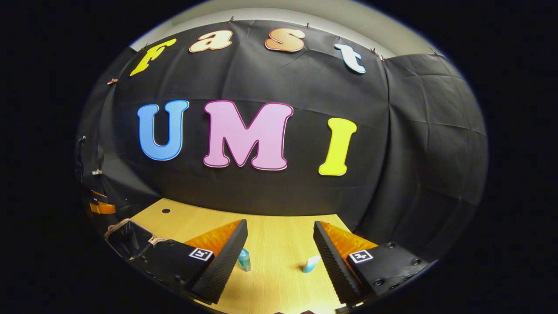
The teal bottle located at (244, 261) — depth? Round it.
approximately 0.28 meters
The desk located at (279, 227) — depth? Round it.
approximately 0.60 meters
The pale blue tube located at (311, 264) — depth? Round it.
approximately 0.29 meters
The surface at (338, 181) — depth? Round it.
approximately 0.65 meters
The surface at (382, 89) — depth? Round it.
approximately 0.56 meters
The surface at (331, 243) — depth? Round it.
approximately 0.09 meters
